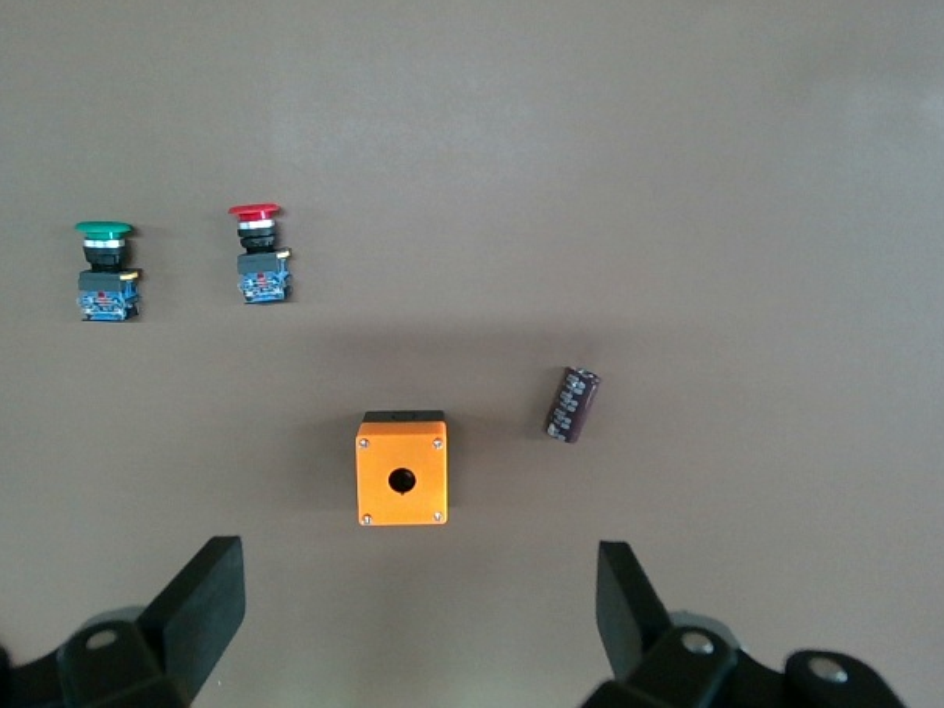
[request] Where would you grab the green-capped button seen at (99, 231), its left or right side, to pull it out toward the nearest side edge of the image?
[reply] Left
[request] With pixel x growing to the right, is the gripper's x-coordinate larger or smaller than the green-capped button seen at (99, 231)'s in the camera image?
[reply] Larger
